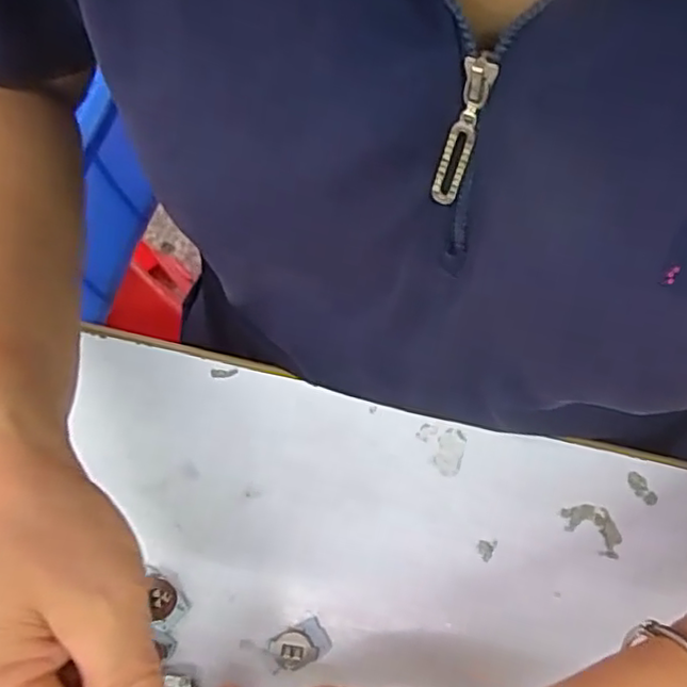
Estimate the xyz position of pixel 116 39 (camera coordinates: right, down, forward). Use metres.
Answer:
(-0.065, -0.088, 0.226)

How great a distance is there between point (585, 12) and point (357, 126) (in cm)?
7.4

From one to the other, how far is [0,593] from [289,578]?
0.136 m

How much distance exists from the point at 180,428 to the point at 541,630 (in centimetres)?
19.9

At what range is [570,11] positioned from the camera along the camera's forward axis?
0.571ft

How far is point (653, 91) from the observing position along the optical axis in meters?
0.170

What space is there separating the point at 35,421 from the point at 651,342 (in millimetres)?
205

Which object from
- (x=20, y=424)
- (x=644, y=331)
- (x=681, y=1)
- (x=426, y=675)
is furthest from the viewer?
(x=426, y=675)

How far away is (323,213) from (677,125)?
118mm

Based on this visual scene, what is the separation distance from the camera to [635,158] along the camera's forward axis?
17.9 centimetres

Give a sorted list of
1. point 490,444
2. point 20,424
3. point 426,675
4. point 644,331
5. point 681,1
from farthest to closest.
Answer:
point 490,444, point 426,675, point 20,424, point 644,331, point 681,1

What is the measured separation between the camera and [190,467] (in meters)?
0.333

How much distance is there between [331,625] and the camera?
0.298 metres

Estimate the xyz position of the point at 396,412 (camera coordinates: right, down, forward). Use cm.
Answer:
(2.8, 3.6, 32.6)

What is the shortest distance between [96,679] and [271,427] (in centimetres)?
14.9

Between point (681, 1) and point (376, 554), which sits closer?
point (681, 1)

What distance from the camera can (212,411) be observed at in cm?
34.1

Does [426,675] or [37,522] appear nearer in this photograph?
[37,522]

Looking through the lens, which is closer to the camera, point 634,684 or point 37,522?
point 634,684

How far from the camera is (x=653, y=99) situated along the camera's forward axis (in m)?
0.170

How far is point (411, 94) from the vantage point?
0.677 feet

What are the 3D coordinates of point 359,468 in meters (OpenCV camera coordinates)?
(0.010, 0.062, 0.322)

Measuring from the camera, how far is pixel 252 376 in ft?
1.127
